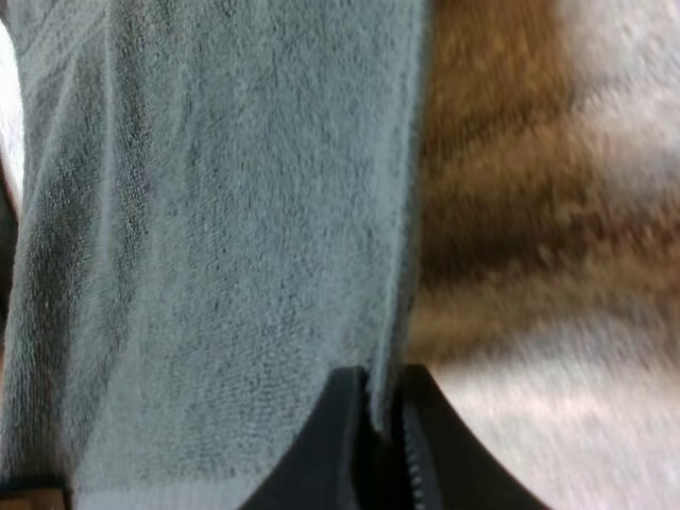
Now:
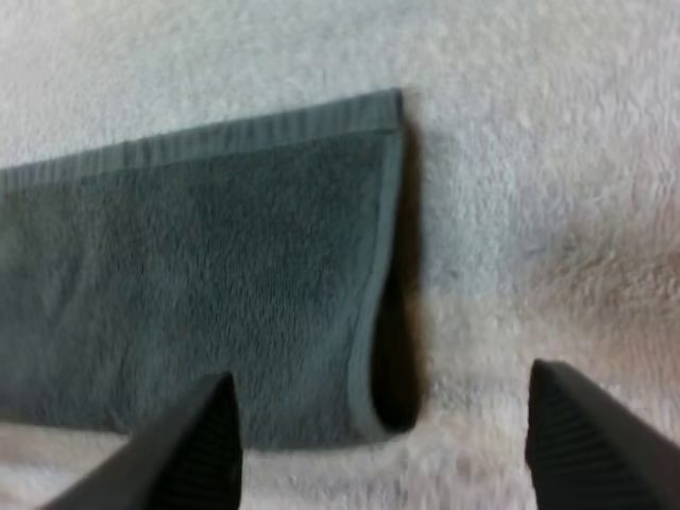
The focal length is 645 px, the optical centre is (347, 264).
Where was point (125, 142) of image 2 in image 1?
out of view
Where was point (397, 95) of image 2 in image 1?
out of view
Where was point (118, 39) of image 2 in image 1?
out of view
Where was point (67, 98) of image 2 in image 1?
out of view
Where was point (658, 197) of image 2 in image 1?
out of view
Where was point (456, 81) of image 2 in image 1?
out of view
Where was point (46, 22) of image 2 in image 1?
out of view
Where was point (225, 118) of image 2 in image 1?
out of view
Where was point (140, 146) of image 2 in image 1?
out of view
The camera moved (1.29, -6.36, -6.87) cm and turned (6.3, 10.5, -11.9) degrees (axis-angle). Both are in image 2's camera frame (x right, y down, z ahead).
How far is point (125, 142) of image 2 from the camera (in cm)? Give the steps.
Same point in image 1: out of view, so can't triangulate
Depth: about 32.9 cm
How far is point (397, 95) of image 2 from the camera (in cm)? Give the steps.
Same point in image 1: out of view, so can't triangulate
Depth: about 25.1 cm
